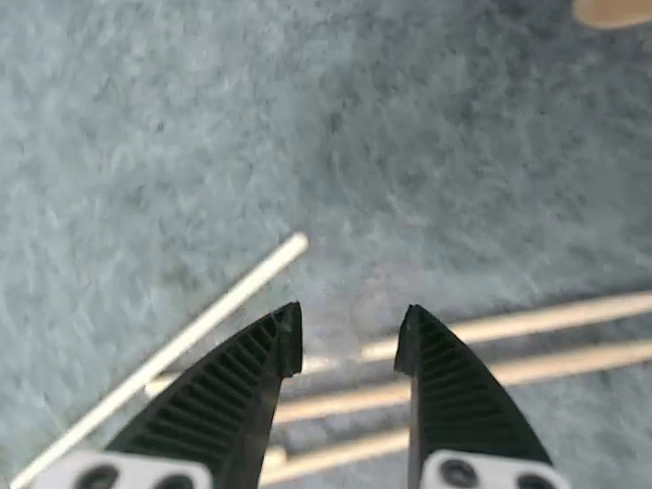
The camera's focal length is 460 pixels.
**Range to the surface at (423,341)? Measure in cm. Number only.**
11.0

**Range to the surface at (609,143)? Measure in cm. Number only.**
13.4

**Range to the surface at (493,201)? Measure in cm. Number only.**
14.6

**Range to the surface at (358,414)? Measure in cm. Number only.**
17.0

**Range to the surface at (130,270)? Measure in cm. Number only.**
19.4

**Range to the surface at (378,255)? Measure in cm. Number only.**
16.0

